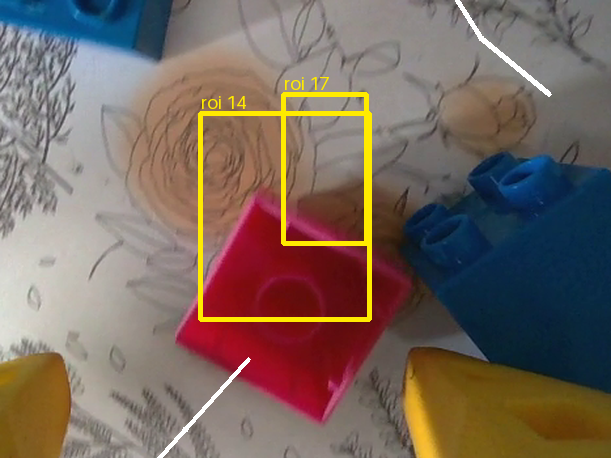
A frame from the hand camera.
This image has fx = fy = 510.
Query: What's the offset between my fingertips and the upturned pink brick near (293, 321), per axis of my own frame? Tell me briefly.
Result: 1.0 centimetres right, 0.9 centimetres up and 0.5 centimetres forward from the fingertips.
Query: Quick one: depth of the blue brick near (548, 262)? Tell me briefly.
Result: It's about 7.9 centimetres away.
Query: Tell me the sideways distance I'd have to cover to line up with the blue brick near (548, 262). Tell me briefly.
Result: It's 4.8 centimetres right.
